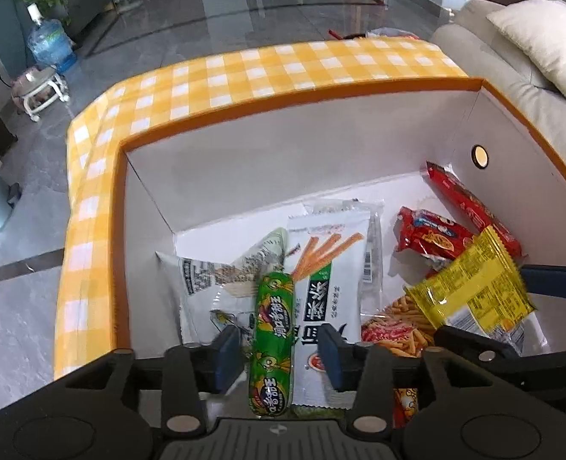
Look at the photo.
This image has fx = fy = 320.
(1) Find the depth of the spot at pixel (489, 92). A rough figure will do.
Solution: 0.21 meters
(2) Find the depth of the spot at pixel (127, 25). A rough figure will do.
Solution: 1.88 meters
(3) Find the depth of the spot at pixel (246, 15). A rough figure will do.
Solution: 1.66 meters
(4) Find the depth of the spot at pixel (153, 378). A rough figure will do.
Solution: 0.08 meters
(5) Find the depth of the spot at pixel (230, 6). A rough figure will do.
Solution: 1.81 meters
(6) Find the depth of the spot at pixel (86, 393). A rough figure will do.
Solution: 0.06 meters
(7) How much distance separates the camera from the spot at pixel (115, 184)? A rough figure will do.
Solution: 0.16 meters
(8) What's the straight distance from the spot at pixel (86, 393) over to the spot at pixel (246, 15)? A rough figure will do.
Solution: 2.13 meters
